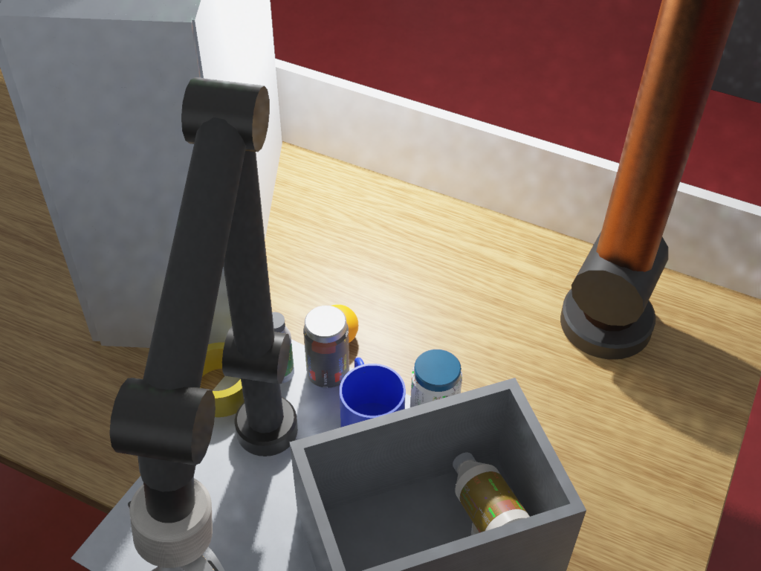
* **depth margin the point at [281, 221] over the bottle @ [485, 494]:** 0.46 m.
* **distance from camera to the jar @ [326, 346]:** 1.39 m.
* **distance between the bottle @ [485, 494] and the point at [172, 96]:** 0.62 m.
* **the point at [406, 376] vs the point at [42, 83] farther:** The point at [406, 376].
* **spatial distance the point at [393, 326] to the jar @ [326, 346]:** 0.19 m.
* **the point at [189, 370] or the point at [172, 96] in front:** The point at [189, 370].
* **Euclidean the point at [189, 370]–the point at [406, 376]:** 0.65 m.
